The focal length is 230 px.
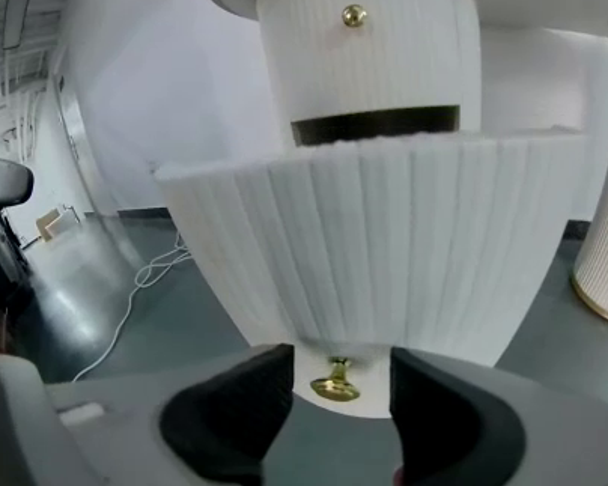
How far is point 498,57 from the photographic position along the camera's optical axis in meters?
0.410

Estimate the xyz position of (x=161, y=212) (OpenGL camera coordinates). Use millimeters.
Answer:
(-1161, 235, -1731)

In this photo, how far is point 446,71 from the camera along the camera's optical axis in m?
0.205

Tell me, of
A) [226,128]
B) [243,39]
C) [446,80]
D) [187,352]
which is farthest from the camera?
[226,128]

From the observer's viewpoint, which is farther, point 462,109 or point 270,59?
point 270,59

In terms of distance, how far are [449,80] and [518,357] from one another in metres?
0.613

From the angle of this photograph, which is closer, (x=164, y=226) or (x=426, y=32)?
(x=426, y=32)

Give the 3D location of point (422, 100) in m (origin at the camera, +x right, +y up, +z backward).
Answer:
(0.141, 0.179, -0.226)

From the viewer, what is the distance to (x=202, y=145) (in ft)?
3.848

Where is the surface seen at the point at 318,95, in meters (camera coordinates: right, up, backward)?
(0.014, 0.198, -0.272)

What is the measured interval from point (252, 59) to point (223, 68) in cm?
17.1

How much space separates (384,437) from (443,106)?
1.996 ft

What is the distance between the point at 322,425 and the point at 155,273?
1.002 m

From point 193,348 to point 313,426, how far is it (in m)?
0.428

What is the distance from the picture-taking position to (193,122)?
111.8 centimetres

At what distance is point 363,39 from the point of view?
20.2 cm

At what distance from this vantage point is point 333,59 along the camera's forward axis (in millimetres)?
232

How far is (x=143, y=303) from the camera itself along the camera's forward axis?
88.1 cm

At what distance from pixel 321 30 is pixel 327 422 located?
69.7 centimetres

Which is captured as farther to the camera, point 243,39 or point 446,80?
point 243,39

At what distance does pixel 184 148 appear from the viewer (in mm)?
1249

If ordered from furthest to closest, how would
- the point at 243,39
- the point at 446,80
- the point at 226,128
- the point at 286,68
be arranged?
the point at 226,128, the point at 243,39, the point at 286,68, the point at 446,80

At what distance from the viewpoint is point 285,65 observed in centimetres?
28.1
